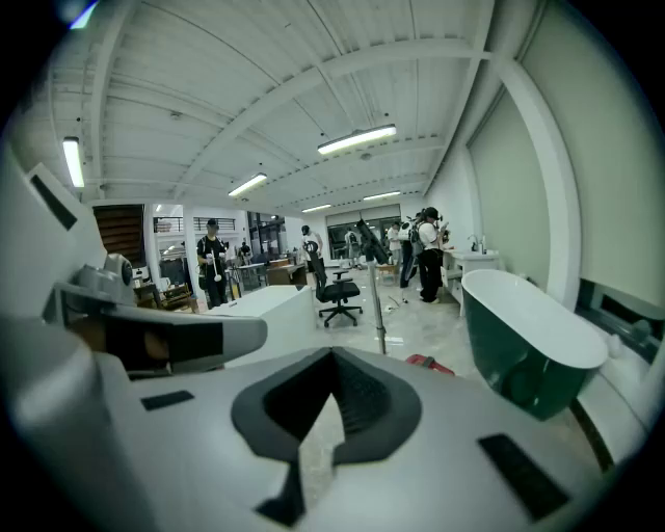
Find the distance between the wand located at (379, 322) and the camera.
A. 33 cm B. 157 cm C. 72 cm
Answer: C
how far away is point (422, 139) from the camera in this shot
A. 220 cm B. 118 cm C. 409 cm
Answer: A
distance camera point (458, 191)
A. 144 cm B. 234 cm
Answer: B
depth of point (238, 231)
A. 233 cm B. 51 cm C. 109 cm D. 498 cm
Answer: D
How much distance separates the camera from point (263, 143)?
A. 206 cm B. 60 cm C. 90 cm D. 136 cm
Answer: A
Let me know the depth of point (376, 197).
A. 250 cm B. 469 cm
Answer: B
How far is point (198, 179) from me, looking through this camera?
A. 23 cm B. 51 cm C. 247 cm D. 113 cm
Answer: C
